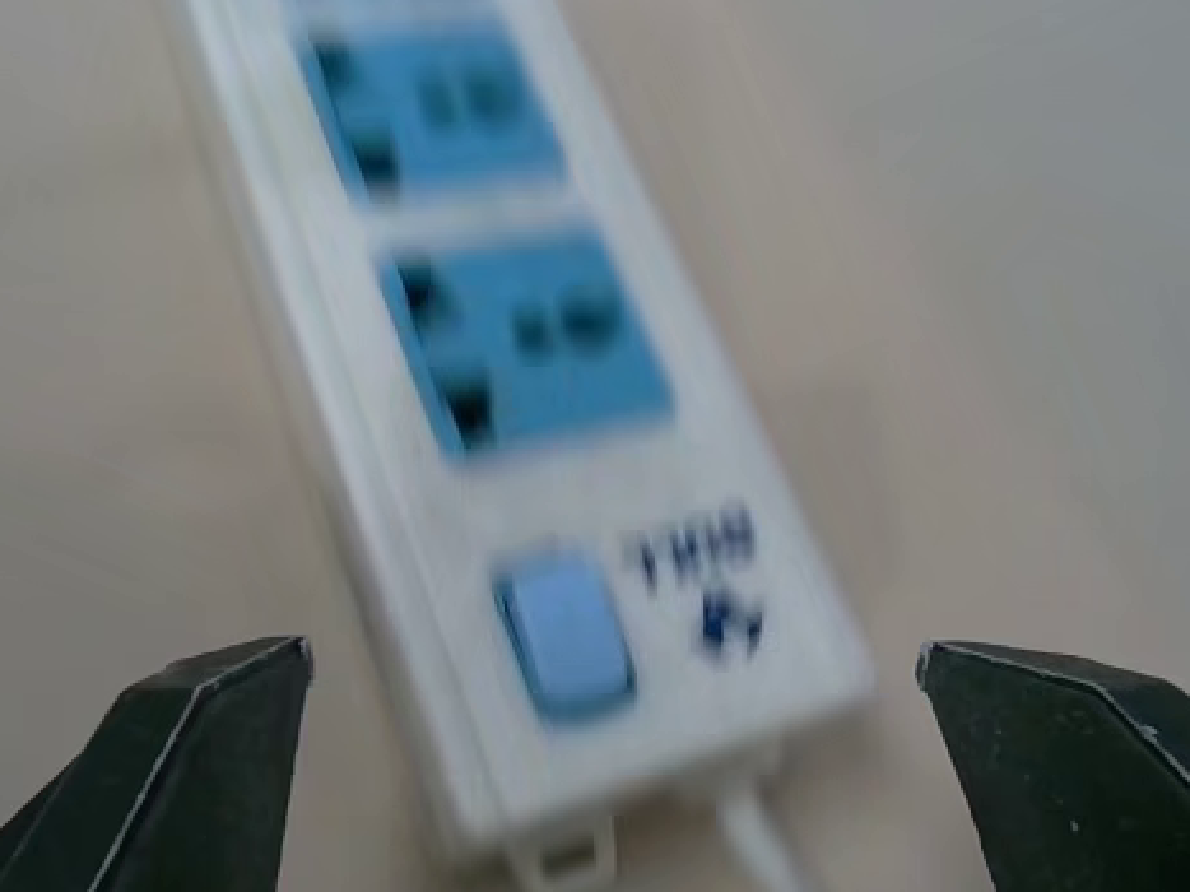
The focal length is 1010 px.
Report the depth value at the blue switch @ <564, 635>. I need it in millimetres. 138
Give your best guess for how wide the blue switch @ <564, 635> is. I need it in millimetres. 15
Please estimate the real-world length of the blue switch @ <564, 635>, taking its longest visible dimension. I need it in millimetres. 25
